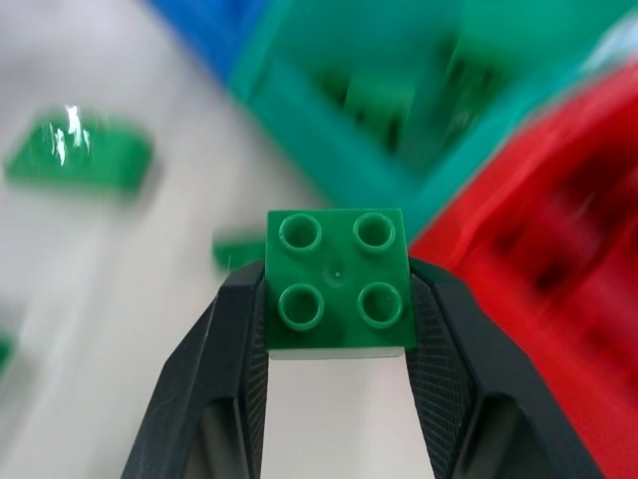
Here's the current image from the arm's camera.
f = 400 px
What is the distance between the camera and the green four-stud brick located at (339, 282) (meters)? Approx. 0.086 meters
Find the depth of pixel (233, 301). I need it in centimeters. Approx. 7.5 centimeters
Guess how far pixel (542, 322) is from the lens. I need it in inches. Approx. 5.1 inches
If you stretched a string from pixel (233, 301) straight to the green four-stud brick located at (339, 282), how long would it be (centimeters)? Approx. 2.4 centimeters
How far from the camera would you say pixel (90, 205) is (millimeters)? Approx. 202 millimeters
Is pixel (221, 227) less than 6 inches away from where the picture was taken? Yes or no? No
